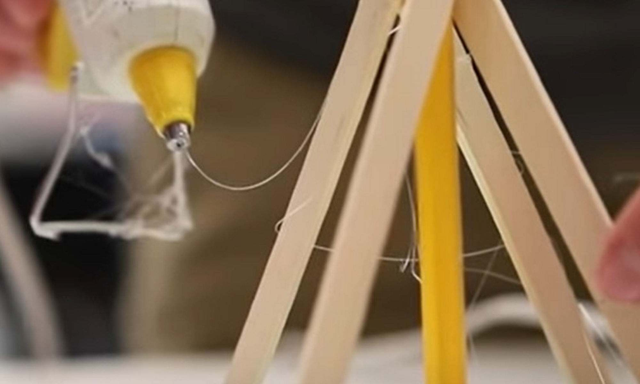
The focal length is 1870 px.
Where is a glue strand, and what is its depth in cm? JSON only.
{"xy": [268, 178], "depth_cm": 35.3}
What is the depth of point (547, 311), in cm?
29.6
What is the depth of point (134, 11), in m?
0.31
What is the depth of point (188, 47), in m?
0.32
